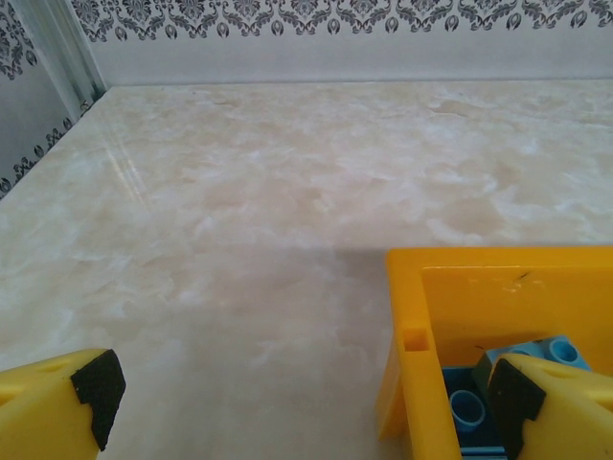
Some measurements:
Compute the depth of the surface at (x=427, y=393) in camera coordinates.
About 10.0 cm

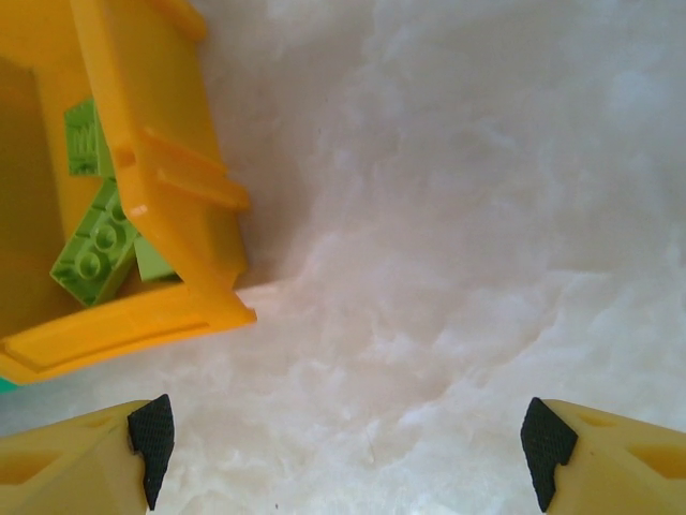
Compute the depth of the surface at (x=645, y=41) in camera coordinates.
About 15.6 cm

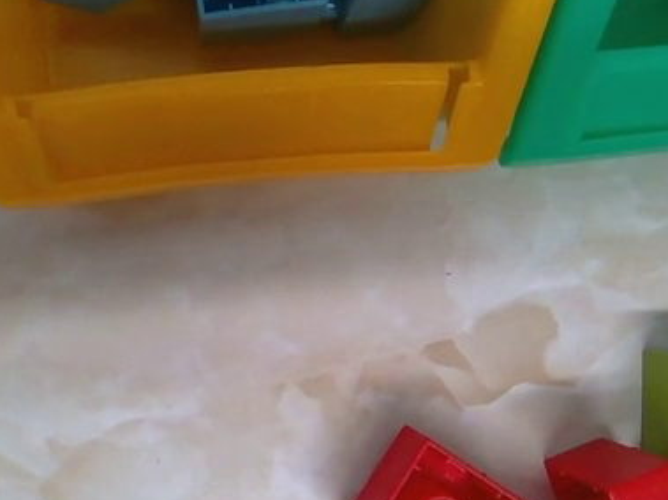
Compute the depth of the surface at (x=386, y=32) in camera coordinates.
About 19.4 cm

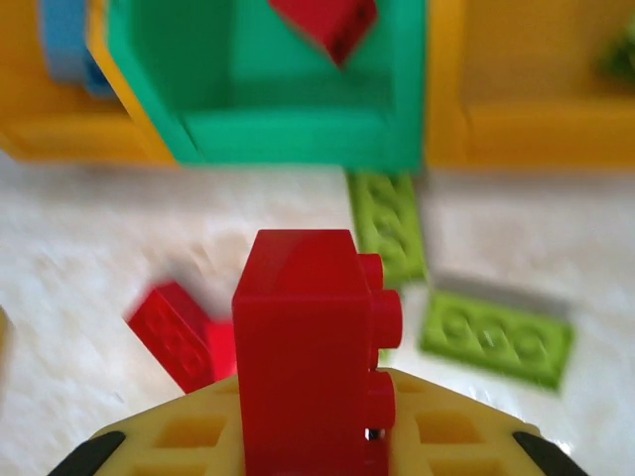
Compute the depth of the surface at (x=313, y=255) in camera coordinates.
About 6.8 cm

